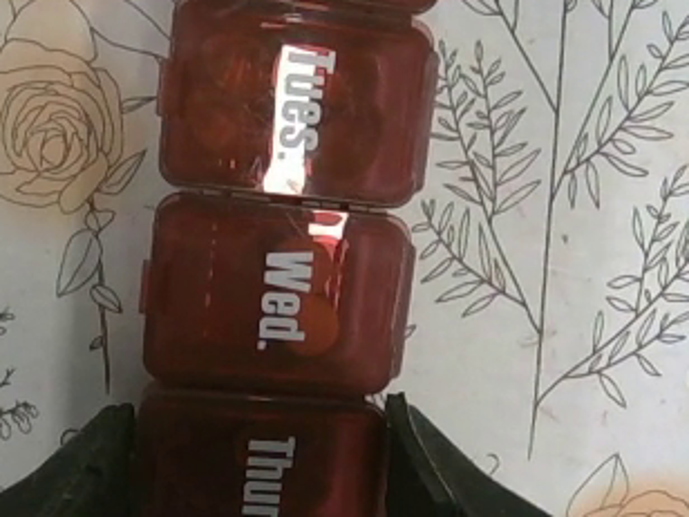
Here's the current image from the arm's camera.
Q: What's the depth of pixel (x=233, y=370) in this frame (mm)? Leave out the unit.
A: 129
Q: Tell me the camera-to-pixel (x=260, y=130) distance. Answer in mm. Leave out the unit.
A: 126
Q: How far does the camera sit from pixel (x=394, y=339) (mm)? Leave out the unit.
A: 137
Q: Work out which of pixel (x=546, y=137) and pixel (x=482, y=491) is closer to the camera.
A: pixel (x=482, y=491)
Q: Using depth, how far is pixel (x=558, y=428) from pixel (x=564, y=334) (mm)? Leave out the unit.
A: 18
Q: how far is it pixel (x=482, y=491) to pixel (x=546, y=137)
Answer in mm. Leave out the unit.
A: 79
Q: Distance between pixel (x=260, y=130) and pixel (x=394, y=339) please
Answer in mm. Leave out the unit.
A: 38
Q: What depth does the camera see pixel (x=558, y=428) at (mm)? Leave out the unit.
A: 169
